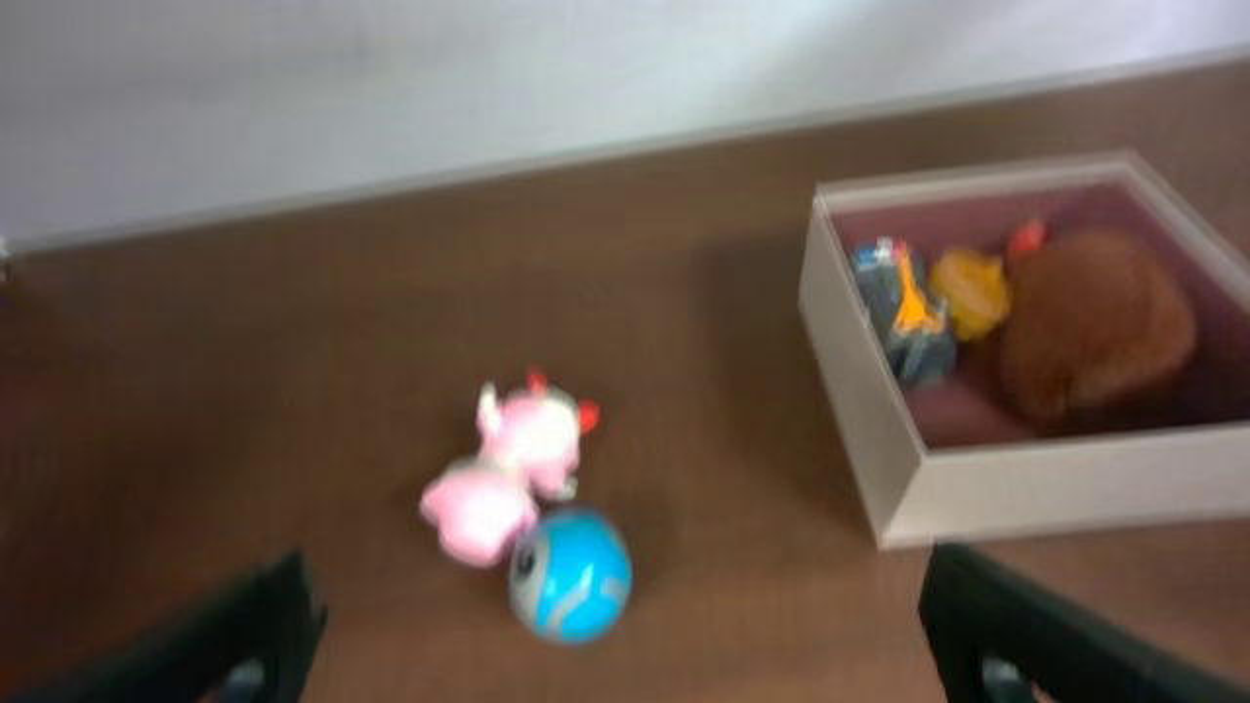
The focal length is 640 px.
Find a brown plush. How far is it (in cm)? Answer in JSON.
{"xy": [1100, 330], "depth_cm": 33.0}
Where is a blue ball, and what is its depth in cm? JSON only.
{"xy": [571, 573], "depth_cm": 28.7}
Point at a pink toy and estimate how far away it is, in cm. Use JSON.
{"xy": [479, 506], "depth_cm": 32.1}
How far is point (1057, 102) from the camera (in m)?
0.584
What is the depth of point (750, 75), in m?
0.575
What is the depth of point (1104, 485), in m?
0.291
